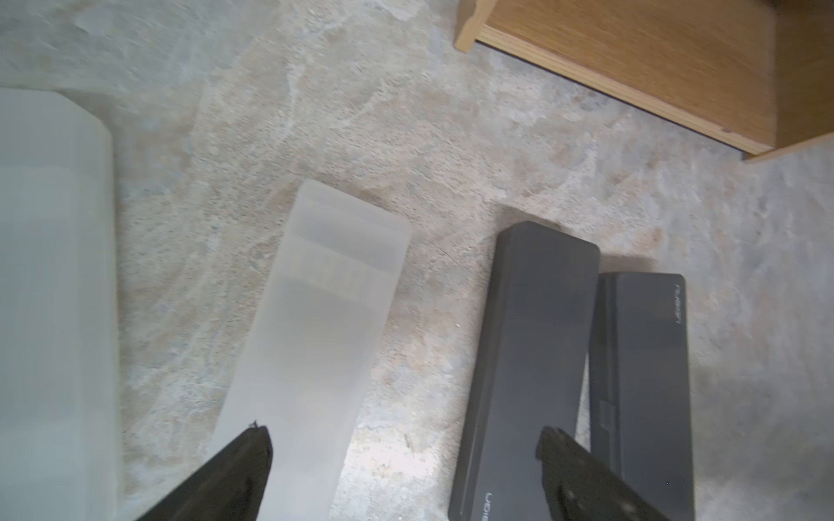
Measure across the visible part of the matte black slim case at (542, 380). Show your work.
True size: about 6.9 cm
Edges: (475, 368), (580, 387)
Size in pixels = sqrt((580 - 475)^2 + (387 - 368)^2) = 107 px
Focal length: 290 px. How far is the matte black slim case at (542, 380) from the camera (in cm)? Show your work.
Depth = focal length * true size / size in pixels = 290 * 6.9 / 107 = 18.7 cm
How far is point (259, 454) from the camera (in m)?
0.09
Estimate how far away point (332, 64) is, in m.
0.19
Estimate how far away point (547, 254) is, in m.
0.19
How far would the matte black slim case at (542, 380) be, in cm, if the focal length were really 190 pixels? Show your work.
Depth = focal length * true size / size in pixels = 190 * 6.9 / 107 = 12.3 cm
